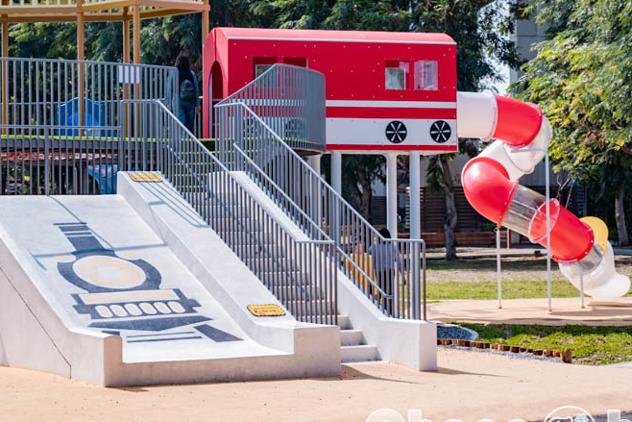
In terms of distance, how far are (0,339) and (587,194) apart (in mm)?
41501

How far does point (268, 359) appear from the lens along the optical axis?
12.0 metres

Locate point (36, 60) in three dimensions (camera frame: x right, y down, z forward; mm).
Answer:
(-4501, -2424, 17773)

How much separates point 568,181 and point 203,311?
30905 mm

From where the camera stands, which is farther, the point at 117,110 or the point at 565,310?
the point at 565,310

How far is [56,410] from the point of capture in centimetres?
975

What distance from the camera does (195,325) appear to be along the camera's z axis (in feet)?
43.0

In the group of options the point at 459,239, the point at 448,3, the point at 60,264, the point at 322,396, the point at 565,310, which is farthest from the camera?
the point at 459,239

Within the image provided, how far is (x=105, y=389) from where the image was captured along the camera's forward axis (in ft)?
36.2

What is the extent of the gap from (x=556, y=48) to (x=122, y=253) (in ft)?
77.0

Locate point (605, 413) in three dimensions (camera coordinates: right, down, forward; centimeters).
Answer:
(246, 172, 966)

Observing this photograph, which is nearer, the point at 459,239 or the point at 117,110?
the point at 117,110

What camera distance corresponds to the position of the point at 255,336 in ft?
42.2

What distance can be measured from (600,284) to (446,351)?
8.78m

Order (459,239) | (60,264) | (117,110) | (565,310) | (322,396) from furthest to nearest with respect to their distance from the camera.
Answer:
(459,239), (565,310), (117,110), (60,264), (322,396)

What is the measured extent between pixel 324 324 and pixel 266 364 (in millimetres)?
1373

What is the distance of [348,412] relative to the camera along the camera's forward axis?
9656 millimetres

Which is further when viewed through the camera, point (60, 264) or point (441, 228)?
point (441, 228)

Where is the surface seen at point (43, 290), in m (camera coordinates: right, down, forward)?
(-3.14, 0.92, 12.83)

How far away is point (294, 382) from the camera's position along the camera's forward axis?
38.8 feet

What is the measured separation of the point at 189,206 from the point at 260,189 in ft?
3.55

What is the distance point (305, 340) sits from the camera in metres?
12.1

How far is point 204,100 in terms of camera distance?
22.9 m
